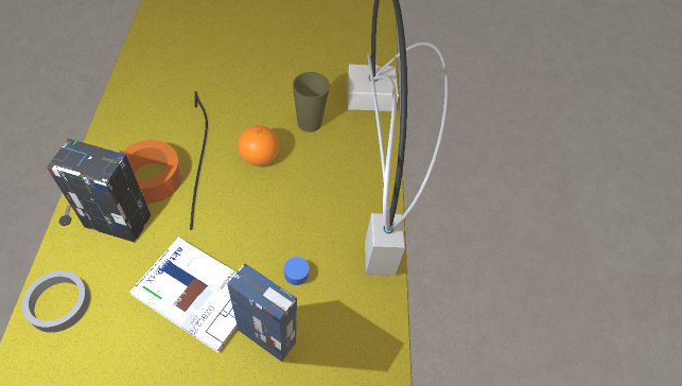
| distance from camera to the cup located at (309, 105) | 1005 mm |
| the cap located at (296, 270) camera depth | 875 mm |
| camera depth of the spot at pixel (158, 276) | 860 mm |
| distance from camera to the box located at (263, 311) | 678 mm |
| which nearer the spot at pixel (403, 246) vs the spot at pixel (371, 195) | the spot at pixel (403, 246) |
| the spot at pixel (245, 384) depth (from camera) | 786 mm |
| nearest to cam (the spot at pixel (254, 181)|the spot at pixel (102, 203)) | the spot at pixel (102, 203) |
| distance from the box located at (263, 311) to the cup located at (309, 105) | 462 mm |
